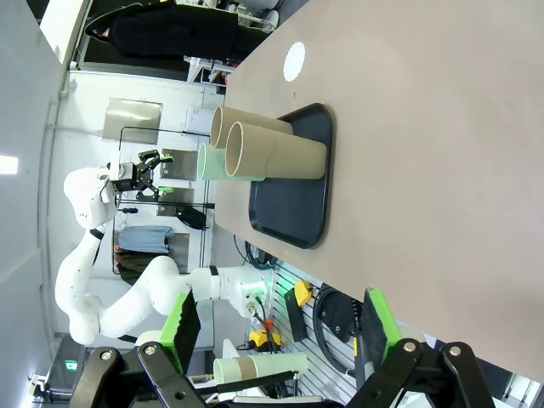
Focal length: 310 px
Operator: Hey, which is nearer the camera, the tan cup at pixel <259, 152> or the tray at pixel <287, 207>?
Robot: the tan cup
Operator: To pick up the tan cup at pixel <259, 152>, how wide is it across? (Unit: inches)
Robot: 2.8 in
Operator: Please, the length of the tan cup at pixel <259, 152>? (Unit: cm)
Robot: 16.6 cm
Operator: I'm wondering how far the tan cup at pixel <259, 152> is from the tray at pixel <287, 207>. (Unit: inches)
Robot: 8.3 in
